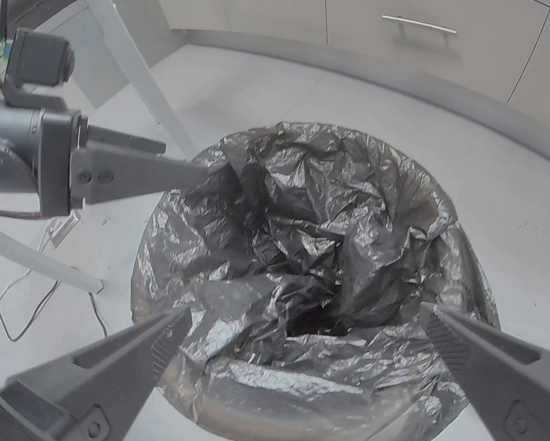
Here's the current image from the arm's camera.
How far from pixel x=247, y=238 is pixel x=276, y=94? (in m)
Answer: 0.522 m
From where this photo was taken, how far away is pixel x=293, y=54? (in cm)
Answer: 67.5 cm
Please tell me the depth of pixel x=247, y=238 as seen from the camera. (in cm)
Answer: 26.9 cm
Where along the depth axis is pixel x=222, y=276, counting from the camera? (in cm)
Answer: 18.8 cm
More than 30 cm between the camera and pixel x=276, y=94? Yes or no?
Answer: yes
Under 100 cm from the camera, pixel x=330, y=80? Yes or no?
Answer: yes
